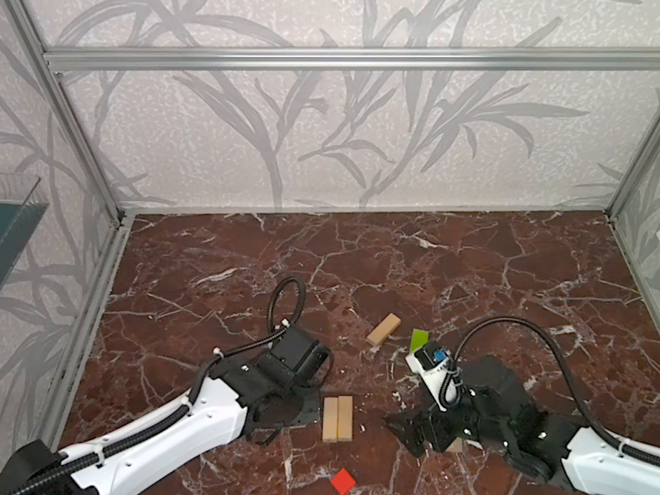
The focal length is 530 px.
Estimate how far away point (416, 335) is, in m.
1.006
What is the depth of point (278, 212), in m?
1.268
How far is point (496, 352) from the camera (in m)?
1.005
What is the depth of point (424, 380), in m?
0.749
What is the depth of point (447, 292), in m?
1.095
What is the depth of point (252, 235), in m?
1.206
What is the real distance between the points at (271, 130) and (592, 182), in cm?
74.7
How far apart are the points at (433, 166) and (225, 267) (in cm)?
51.8
